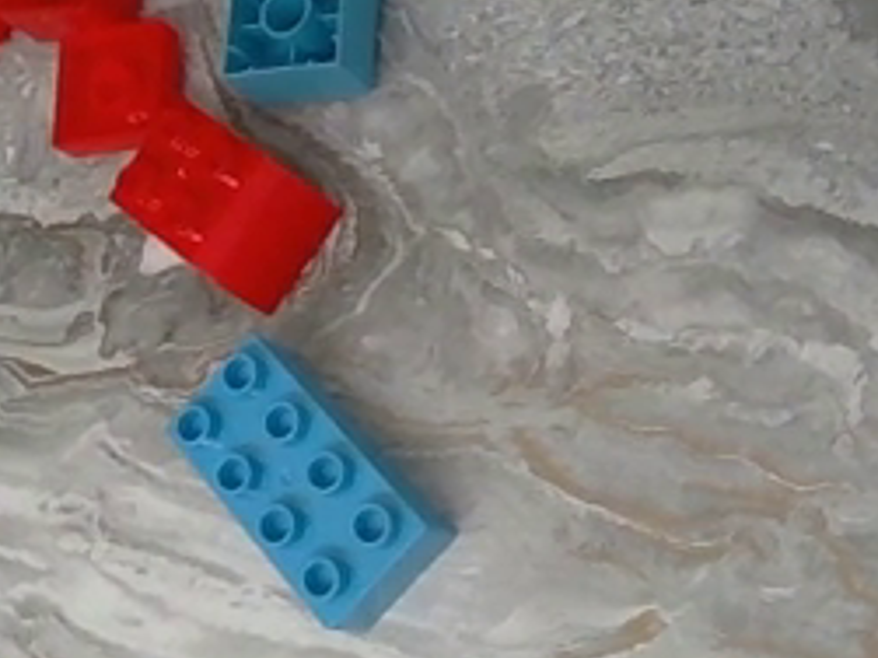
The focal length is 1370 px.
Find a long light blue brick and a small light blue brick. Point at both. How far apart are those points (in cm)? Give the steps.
Long light blue brick: pixel (309, 488), depth ~ 29.7 cm
Small light blue brick: pixel (302, 22), depth ~ 32.4 cm
Gap in the image plane ~ 10.7 cm
Depth gap = 32.4 - 29.7 = 2.7 cm
Total distance = sqrt(gap in the image plane**2 + depth gap**2) = sqrt(10.7**2 + 2.7**2) = 11.0 cm
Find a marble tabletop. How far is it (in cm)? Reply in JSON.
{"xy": [865, 530], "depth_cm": 27.2}
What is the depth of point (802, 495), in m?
0.278
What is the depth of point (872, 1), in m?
0.296
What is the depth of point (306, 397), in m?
0.305
